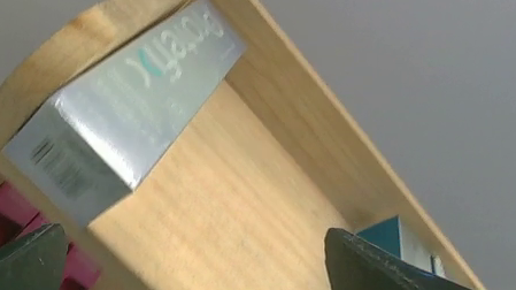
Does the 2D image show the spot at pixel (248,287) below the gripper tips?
Yes.
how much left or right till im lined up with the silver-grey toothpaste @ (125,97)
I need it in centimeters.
Probably 2.7 centimeters to the left.
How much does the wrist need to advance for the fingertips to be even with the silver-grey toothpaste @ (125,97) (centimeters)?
Around 5.7 centimeters forward.
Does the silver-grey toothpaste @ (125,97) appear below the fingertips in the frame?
No.
